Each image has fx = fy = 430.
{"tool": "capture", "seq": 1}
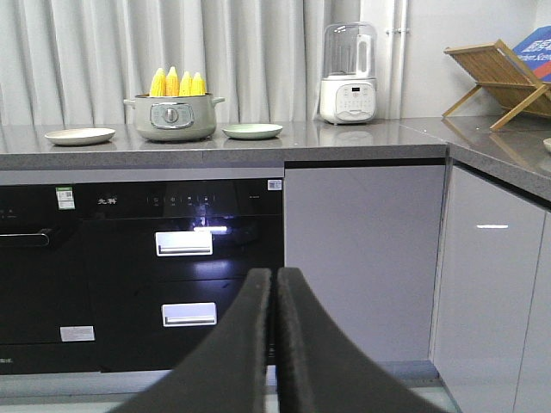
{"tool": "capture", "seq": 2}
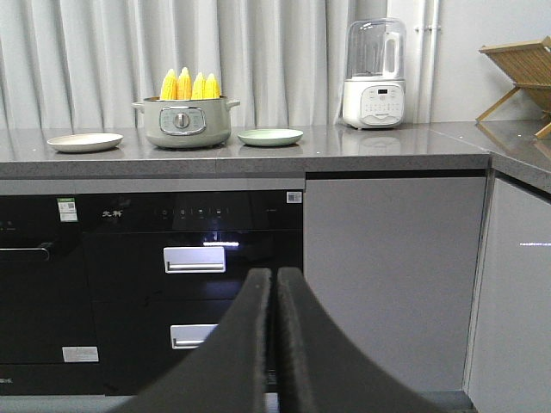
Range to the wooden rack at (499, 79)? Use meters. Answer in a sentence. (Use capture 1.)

The range from the camera to the wooden rack at (499, 79) is 1.50 m.

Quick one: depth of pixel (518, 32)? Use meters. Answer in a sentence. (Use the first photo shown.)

The camera sees pixel (518, 32) at a depth of 1.71 m.

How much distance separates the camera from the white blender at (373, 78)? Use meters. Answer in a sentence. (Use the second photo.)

The camera sees the white blender at (373, 78) at a depth of 1.46 m.

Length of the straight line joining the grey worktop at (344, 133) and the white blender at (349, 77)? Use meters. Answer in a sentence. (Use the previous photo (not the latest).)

The direct distance between the grey worktop at (344, 133) and the white blender at (349, 77) works out to 0.29 m.

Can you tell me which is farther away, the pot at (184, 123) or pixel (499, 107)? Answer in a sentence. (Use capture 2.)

Of the pair the pot at (184, 123) and pixel (499, 107), the one farther out is pixel (499, 107).

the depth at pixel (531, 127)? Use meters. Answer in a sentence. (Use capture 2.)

Pixel (531, 127) lies at roughly 1.41 m from the camera.

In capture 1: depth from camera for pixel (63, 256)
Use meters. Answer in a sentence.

Seen from the camera, pixel (63, 256) lies at a depth of 1.25 m.

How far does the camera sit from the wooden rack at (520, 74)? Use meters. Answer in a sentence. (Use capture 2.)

Looking through the camera, the wooden rack at (520, 74) is about 1.46 m away.

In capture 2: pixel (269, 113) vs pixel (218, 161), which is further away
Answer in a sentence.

Between pixel (269, 113) and pixel (218, 161), the more distant from the lens is pixel (269, 113).

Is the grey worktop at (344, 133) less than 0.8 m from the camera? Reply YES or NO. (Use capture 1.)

NO.

